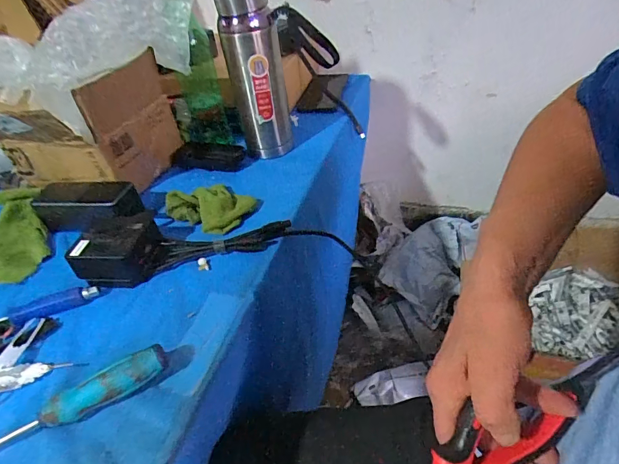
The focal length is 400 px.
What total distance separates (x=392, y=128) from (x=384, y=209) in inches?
7.52

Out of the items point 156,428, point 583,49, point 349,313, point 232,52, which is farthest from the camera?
point 349,313

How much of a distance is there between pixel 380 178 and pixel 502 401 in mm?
809

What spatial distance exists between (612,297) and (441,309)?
1.241ft

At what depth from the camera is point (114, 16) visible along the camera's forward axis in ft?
1.860

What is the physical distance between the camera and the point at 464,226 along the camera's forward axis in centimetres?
98.9

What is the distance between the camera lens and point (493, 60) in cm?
80.7

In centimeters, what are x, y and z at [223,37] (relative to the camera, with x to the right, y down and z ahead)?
(-11.6, -26.2, 56.7)

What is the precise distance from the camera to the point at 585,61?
0.790m

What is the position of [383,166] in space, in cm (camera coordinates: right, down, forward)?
(18.3, -15.7, 99.1)

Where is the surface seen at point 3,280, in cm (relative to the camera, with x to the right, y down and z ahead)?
(-36.6, 5.9, 49.1)

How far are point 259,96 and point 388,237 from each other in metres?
0.541

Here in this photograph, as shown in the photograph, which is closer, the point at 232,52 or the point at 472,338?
the point at 472,338

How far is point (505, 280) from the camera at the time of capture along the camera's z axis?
0.267 meters

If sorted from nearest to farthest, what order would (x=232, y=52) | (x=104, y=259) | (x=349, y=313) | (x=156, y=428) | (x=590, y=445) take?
(x=590, y=445), (x=156, y=428), (x=104, y=259), (x=232, y=52), (x=349, y=313)

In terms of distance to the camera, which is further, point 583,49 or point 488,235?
point 583,49

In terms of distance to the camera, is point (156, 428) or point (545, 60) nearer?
point (156, 428)

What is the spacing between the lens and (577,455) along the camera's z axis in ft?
0.834

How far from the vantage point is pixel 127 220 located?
48.3cm

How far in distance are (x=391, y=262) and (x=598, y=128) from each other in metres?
0.707

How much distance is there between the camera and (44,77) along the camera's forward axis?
55.6 cm

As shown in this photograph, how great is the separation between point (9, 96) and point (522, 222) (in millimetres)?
732

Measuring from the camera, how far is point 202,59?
0.625 metres
